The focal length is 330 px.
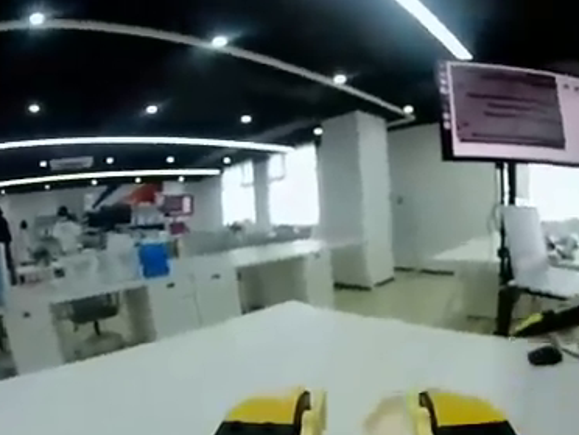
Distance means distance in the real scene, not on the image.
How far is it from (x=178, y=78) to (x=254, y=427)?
164.75 inches

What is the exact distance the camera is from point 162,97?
13.239 ft

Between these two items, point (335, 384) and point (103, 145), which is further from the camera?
point (103, 145)

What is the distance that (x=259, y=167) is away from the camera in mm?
6485

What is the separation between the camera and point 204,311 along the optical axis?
249.0 cm

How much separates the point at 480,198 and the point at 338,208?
2.10 meters

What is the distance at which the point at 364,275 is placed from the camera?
4399 millimetres

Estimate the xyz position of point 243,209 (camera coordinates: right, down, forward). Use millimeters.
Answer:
(-928, -163, 6595)

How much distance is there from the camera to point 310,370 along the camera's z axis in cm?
76.1

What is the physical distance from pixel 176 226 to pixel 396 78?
159.18 inches

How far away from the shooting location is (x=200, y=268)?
268.1cm

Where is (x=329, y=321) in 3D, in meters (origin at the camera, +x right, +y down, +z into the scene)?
(0.133, 0.367, 1.118)

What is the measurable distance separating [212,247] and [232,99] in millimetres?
2031

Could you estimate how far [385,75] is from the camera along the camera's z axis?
3.70m

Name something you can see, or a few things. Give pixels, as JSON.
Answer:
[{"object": "stand", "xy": [505, 265]}]

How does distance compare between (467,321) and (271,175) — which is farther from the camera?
(271,175)

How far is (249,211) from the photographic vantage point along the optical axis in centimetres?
651.9

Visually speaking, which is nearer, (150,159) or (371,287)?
(371,287)
